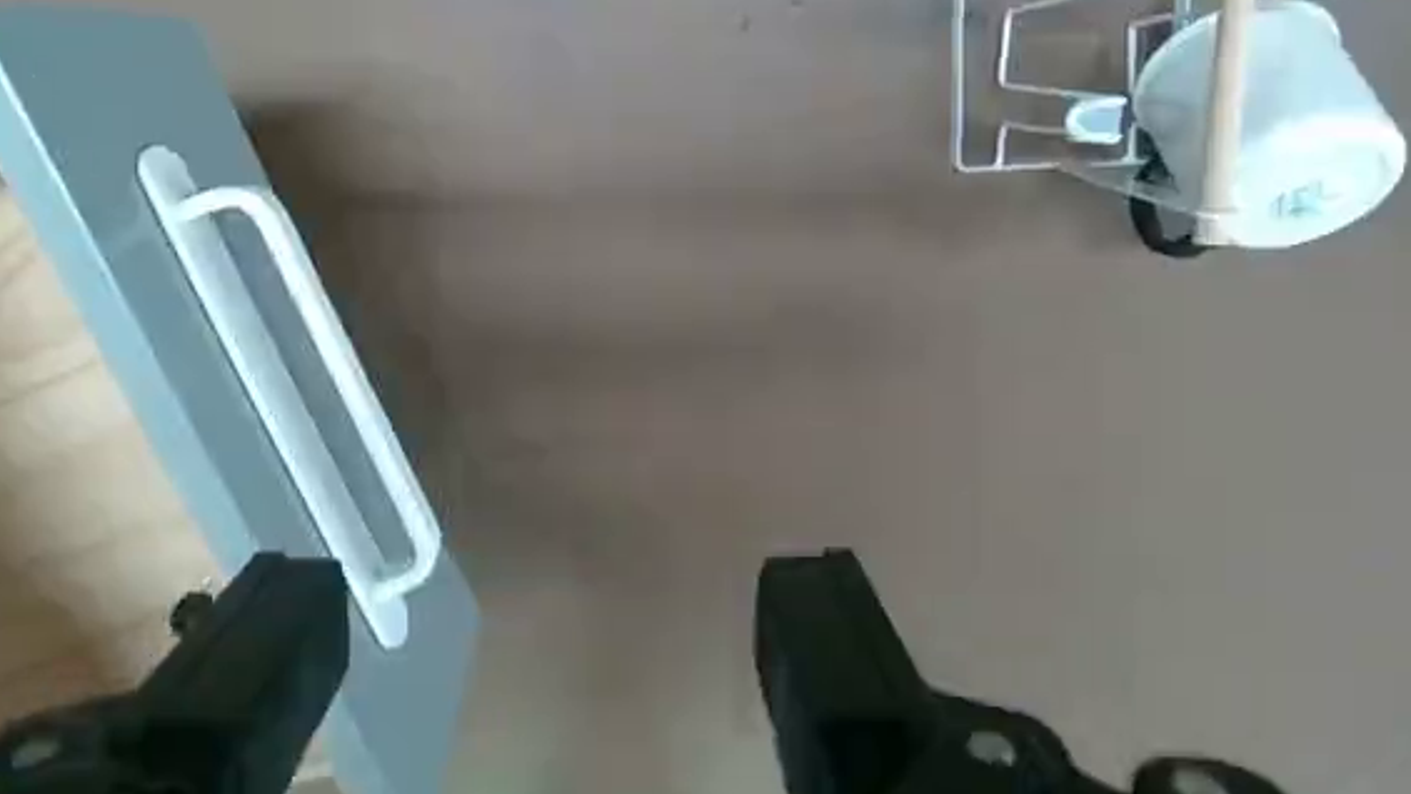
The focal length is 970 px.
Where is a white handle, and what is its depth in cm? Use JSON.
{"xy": [188, 208], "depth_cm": 33.3}
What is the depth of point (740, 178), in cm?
58.8
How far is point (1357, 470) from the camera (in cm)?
62.9
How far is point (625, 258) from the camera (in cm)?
60.1
